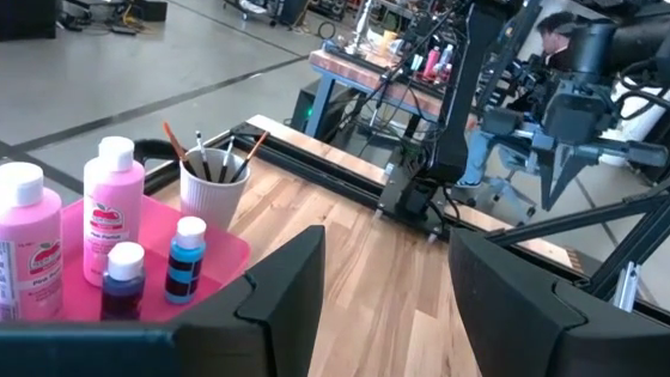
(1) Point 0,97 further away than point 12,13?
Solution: no
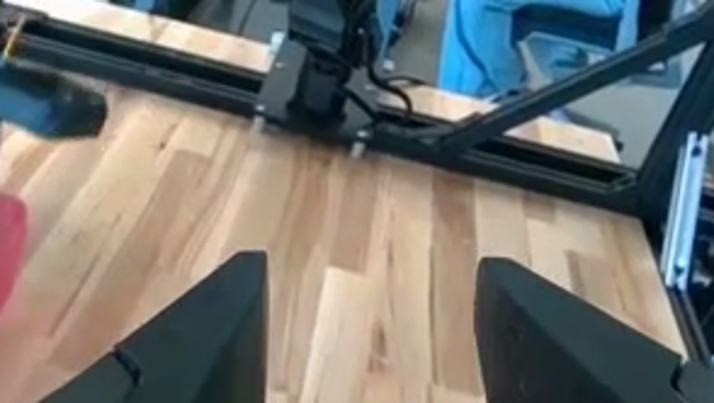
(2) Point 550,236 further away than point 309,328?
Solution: yes
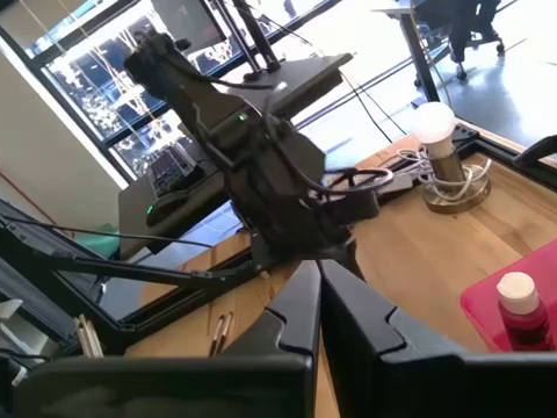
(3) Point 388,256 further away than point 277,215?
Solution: yes
